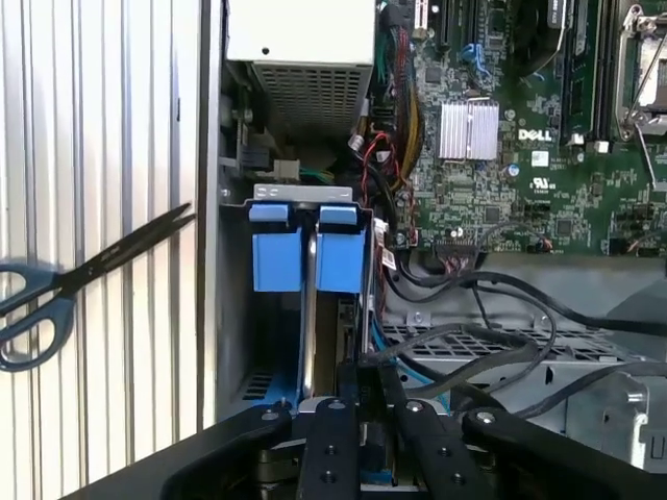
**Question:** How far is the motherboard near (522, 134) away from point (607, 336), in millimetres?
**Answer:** 164

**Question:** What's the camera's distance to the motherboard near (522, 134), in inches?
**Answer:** 13

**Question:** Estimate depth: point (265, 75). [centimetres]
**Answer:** 19

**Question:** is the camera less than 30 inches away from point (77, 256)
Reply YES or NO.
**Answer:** YES

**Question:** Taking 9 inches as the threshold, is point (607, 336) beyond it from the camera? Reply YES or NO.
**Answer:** YES

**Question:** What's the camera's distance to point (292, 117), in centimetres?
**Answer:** 25

